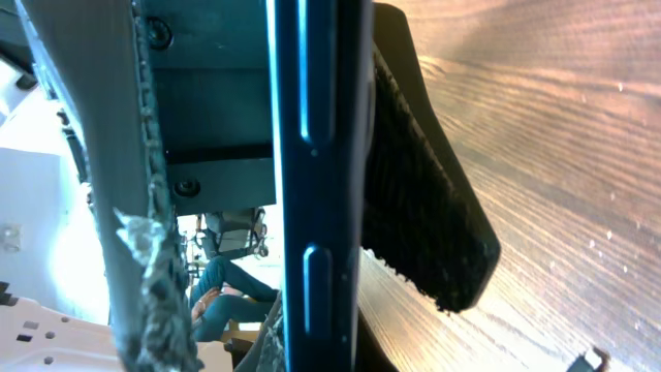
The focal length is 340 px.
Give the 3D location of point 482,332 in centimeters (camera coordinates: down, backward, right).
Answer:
(11.4, -25.6, 12.0)

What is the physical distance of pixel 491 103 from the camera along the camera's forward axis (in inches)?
10.85

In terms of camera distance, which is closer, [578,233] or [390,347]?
[578,233]

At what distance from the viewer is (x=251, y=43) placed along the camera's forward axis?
3.75 inches

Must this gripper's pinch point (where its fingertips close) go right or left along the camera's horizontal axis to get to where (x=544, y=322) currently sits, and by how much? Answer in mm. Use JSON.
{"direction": "right", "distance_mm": 142}

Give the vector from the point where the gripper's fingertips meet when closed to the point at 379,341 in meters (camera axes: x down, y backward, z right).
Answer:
(0.138, -0.274, 0.058)

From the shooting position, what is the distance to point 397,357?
1.114ft

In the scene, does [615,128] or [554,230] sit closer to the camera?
[615,128]

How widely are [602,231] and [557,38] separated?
136 millimetres

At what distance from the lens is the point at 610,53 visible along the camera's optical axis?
0.203 metres

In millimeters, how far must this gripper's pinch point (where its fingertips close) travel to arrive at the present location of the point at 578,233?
191

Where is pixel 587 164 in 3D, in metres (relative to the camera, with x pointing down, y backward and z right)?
(-0.012, -0.206, 0.161)

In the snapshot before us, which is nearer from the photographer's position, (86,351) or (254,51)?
(254,51)

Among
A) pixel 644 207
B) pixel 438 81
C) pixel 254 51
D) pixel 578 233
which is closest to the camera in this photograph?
pixel 254 51

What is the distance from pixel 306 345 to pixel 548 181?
0.228 meters

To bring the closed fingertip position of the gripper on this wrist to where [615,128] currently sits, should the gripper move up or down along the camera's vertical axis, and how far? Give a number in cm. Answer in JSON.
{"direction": "up", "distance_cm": 6.8}

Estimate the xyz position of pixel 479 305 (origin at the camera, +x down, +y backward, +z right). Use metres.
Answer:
(0.095, -0.262, 0.120)

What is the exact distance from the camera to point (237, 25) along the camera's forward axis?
9.3 centimetres

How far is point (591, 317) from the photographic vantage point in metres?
0.194

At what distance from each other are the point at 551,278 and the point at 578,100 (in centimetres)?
11.7

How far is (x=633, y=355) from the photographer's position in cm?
17.6

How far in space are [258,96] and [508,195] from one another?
0.220 metres

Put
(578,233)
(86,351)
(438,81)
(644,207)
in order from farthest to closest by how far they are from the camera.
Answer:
(438,81) > (86,351) > (578,233) > (644,207)

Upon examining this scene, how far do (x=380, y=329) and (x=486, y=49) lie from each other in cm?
30.0

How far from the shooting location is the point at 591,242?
0.199 metres

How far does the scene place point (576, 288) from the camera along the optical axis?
202 millimetres

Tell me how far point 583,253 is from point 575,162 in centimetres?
5.7
